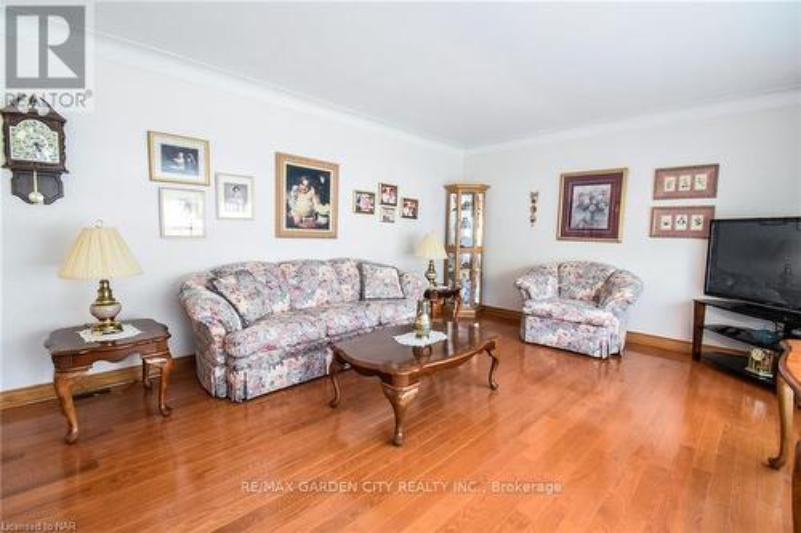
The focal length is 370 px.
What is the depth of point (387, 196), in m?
4.95
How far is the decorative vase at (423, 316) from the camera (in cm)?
275.8
